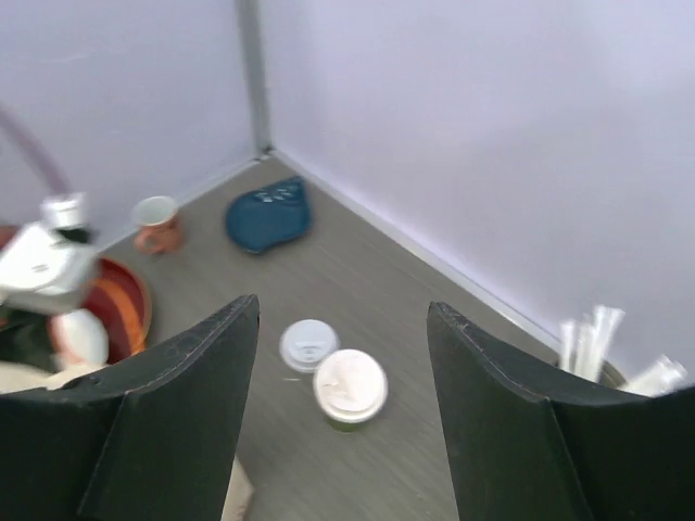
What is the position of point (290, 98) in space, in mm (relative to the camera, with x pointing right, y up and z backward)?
(-120, 330, -866)

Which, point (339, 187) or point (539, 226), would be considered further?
point (339, 187)

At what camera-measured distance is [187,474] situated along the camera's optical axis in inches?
3.37

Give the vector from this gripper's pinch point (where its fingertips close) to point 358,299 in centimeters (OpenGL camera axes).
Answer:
(2.0, -5.0, -58.9)

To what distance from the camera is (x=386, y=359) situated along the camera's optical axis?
26.30 inches

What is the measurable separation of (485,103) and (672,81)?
0.684 ft

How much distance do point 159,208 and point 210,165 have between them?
0.217 metres

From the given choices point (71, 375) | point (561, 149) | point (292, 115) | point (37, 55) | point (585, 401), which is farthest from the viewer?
point (292, 115)

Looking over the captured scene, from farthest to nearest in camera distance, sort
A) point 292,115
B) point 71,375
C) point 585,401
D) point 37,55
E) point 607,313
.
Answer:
point 292,115
point 37,55
point 607,313
point 71,375
point 585,401

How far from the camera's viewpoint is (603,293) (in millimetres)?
609

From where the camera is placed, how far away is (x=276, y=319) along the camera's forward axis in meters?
0.702

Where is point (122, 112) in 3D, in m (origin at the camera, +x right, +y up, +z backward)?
(-0.390, 0.254, -0.725)

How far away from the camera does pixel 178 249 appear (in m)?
0.784

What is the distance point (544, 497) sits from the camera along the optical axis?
0.220 ft

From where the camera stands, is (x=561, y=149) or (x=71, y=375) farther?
(x=561, y=149)

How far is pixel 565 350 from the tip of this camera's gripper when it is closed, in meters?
0.440

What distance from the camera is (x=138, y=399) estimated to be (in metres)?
0.065

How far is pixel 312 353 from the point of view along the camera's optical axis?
0.650 m

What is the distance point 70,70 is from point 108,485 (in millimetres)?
755

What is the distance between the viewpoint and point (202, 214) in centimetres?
84.4

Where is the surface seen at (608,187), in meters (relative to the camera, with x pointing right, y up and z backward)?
(0.320, 0.090, -0.520)

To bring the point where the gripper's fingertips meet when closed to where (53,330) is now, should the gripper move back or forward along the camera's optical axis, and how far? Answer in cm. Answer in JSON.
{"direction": "forward", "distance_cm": 20.1}

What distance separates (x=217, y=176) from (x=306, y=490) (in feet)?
2.244

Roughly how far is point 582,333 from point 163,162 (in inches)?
30.75

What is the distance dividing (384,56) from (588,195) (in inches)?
13.99

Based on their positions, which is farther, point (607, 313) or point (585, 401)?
point (607, 313)

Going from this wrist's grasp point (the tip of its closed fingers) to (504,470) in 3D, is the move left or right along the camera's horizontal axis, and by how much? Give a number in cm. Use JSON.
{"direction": "right", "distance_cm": 3.1}
